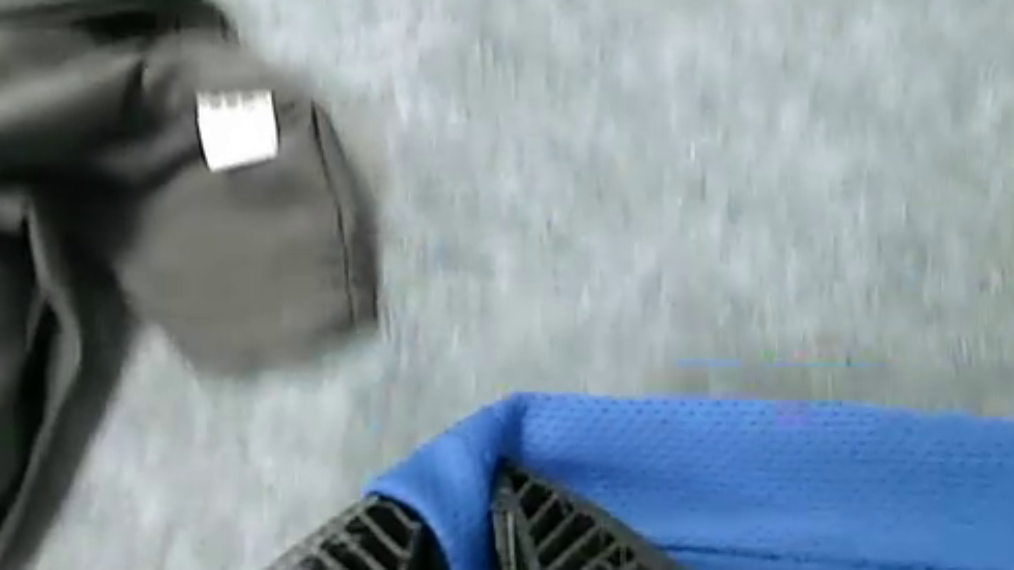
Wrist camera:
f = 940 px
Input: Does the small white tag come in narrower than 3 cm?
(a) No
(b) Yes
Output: b
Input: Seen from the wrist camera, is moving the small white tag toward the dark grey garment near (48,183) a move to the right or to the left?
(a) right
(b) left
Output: b
